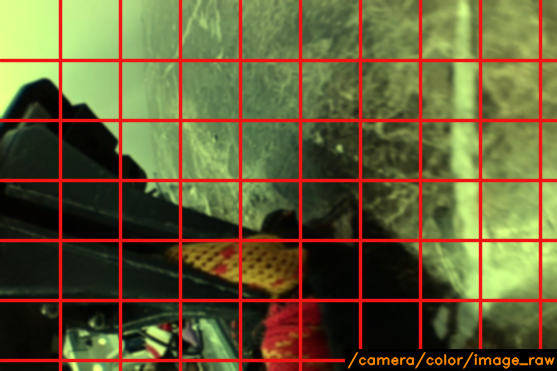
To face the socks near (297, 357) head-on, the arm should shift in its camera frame up.
